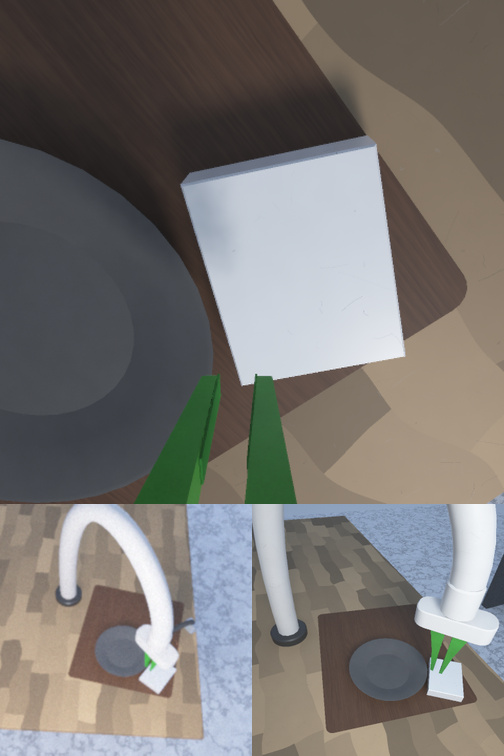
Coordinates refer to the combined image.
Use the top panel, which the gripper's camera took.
> The spot at <340, 455> — depth?
(A) 17.9 inches (B) 9.8 inches (C) 32.7 inches
B
> Compute the depth of the plate seen at <12, 320> in camera coordinates.
(A) 17.8 inches (B) 8.8 inches
B
> How far is the spot at <455, 207> from where the picture was taken?
(A) 7.6 inches (B) 4.6 inches
A
> Tell me the distance from the camera to the box seen at <299, 258>.
(A) 18.7 inches (B) 11.7 inches (C) 7.3 inches
C
> What's the camera's distance to the spot at <248, 427>?
(A) 20.2 inches (B) 9.6 inches
B
> Camera-to-spot at <292, 140> range?
(A) 25.5 inches (B) 7.4 inches (C) 47.3 inches (D) 13.8 inches
B
